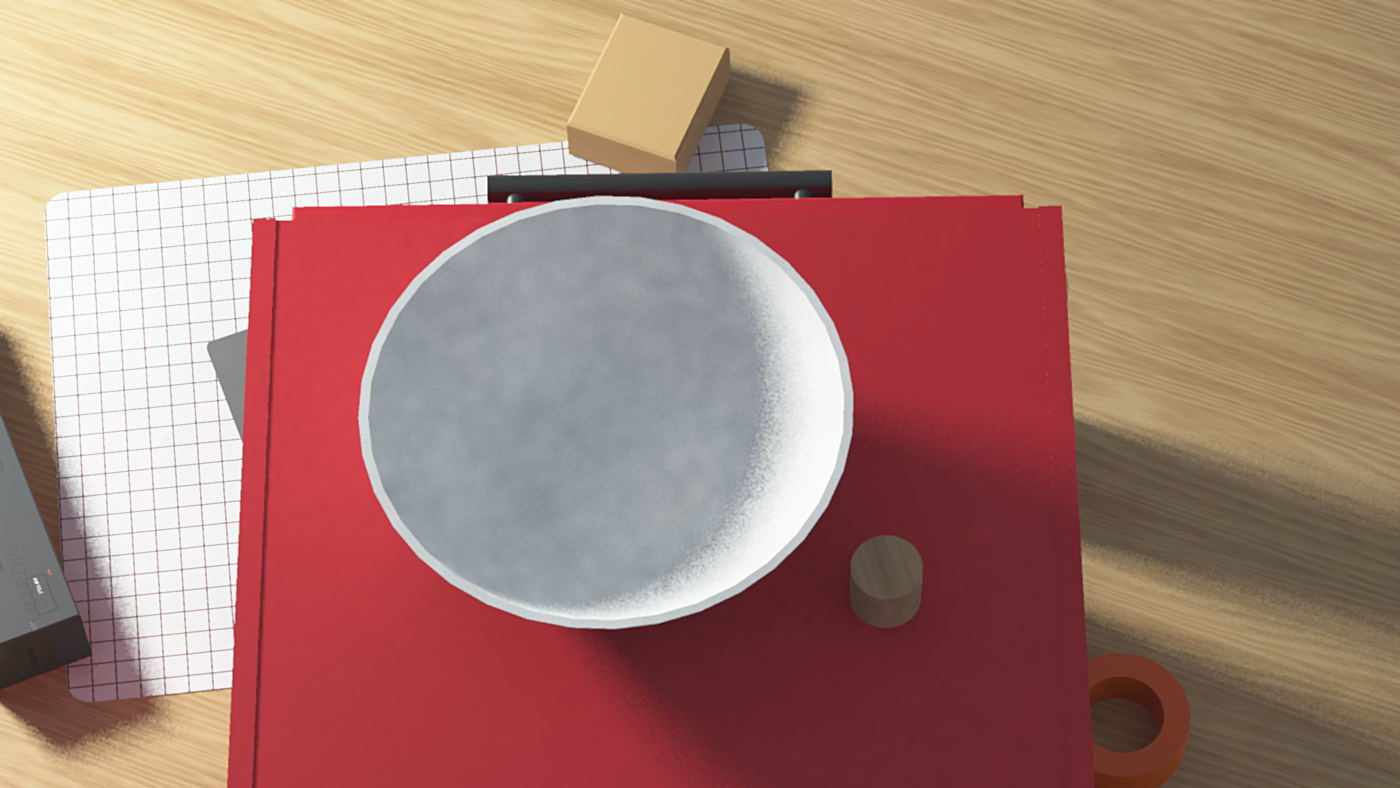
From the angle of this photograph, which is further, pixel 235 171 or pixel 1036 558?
pixel 235 171

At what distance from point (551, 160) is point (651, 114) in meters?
0.049

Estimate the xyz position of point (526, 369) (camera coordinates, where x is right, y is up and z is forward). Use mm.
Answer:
(-56, 8, 1491)

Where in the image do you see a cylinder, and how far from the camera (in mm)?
(886, 581), 1436 mm

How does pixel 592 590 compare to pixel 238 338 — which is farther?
pixel 238 338

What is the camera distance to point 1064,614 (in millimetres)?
1451

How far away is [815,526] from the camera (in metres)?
1.469

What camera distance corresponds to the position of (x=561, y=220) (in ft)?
4.857

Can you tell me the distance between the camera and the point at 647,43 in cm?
188.1

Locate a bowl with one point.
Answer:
(606, 412)

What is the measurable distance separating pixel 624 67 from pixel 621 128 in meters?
0.030

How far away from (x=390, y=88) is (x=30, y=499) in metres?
0.251

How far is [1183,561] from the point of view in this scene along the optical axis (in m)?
1.789

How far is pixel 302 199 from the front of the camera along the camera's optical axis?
1876 millimetres

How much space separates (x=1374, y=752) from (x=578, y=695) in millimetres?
428

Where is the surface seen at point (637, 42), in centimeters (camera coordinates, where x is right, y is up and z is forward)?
(-2.6, 14.4, 188.1)

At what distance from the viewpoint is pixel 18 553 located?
1.757m

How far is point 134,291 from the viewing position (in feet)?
6.088

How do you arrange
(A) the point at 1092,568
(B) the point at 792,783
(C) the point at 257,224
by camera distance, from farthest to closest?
(A) the point at 1092,568
(C) the point at 257,224
(B) the point at 792,783
